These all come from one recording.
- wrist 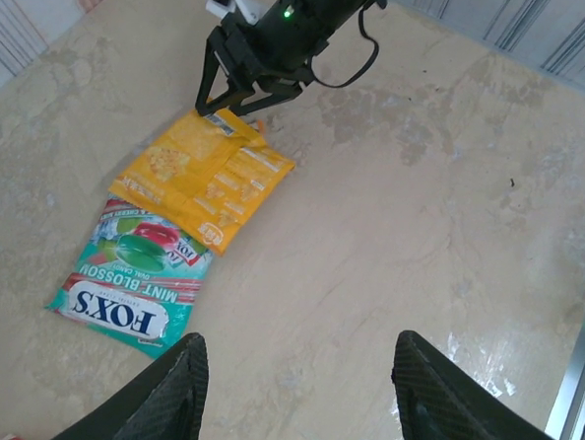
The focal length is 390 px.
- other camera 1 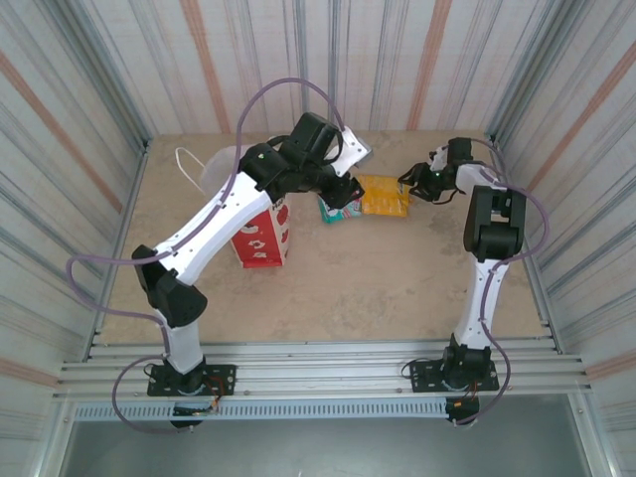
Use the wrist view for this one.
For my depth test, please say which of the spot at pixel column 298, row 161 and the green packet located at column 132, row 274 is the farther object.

the spot at pixel column 298, row 161

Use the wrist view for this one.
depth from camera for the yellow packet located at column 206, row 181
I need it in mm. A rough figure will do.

391 millimetres

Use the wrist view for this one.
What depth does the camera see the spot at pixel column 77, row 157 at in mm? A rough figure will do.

437 millimetres

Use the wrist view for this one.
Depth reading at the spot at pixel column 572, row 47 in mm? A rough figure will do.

517 millimetres

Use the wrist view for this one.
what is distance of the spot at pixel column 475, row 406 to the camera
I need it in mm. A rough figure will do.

61 millimetres

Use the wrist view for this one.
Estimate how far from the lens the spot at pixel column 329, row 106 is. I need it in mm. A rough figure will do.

471 millimetres

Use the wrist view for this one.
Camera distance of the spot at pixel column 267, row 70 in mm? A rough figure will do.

342 millimetres

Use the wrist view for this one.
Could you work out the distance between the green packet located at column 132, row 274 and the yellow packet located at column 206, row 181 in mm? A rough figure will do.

114 millimetres

